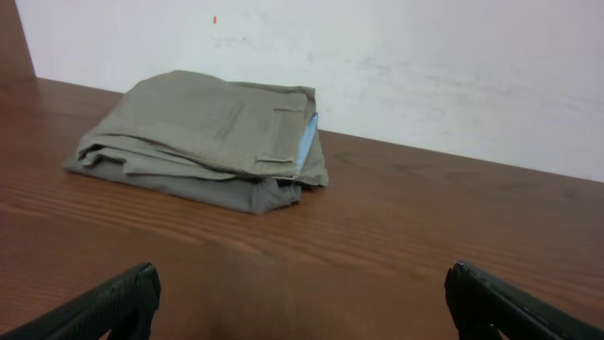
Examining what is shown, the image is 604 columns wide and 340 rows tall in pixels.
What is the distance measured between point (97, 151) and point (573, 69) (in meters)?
0.737

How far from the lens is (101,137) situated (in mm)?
364

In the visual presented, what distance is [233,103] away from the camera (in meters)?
0.494

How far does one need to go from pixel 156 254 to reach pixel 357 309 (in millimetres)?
196

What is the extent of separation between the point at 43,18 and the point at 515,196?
873 millimetres

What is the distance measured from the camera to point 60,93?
0.554 m

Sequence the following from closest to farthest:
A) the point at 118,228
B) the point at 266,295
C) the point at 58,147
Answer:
the point at 266,295 < the point at 118,228 < the point at 58,147

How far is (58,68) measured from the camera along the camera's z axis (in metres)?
0.581

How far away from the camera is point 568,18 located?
0.482 metres

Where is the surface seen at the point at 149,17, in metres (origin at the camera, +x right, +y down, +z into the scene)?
(-0.265, -0.263, 0.520)

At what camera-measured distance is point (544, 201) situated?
515mm

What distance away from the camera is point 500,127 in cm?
57.7

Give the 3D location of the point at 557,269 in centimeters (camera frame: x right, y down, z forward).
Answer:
(31.1, 12.1, 37.2)

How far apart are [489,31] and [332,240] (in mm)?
436

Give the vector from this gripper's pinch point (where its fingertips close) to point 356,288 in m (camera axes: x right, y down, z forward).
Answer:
(0.052, 0.081, 0.203)

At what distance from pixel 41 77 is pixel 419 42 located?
0.713 meters

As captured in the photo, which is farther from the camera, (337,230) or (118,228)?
(337,230)

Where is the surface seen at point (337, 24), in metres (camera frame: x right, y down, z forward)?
(0.055, -0.242, 0.505)

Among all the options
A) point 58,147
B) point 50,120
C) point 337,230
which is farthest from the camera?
point 50,120

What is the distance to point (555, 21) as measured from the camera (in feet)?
1.590

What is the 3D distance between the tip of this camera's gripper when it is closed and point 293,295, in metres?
0.202

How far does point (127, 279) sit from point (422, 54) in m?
0.555

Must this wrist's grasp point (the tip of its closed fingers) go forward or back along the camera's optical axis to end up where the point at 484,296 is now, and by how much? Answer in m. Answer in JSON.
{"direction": "back", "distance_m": 0.018}

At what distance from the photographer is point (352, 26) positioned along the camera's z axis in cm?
50.5

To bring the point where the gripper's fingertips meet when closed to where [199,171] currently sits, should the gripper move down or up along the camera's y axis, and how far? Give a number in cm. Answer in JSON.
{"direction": "up", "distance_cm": 3.3}

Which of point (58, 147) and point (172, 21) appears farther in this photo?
point (172, 21)

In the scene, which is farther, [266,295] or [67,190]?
[67,190]
